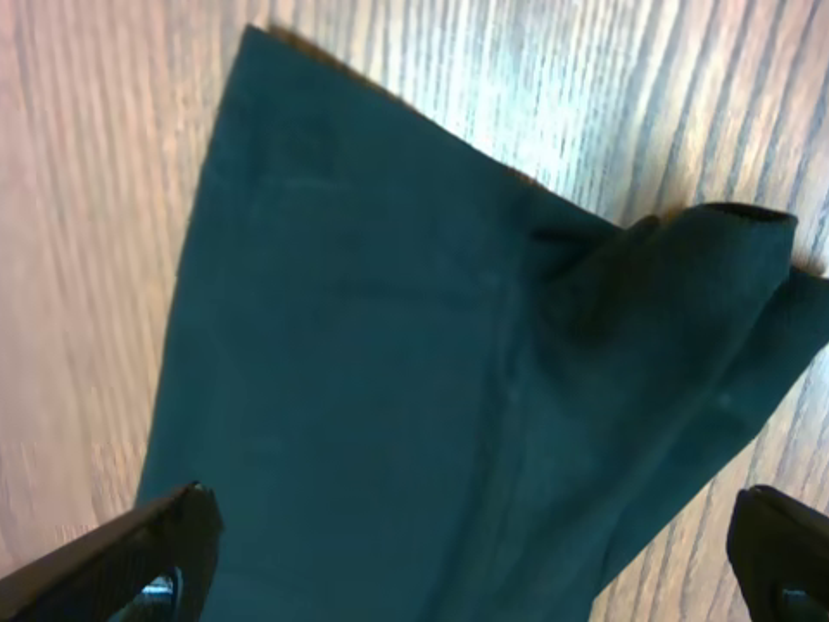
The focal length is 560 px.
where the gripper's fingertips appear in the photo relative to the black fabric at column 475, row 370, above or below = Below.
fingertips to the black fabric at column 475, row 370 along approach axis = 13.4 cm.
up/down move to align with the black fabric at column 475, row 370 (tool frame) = Down: 5.1 cm.
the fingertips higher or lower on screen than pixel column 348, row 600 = Higher.
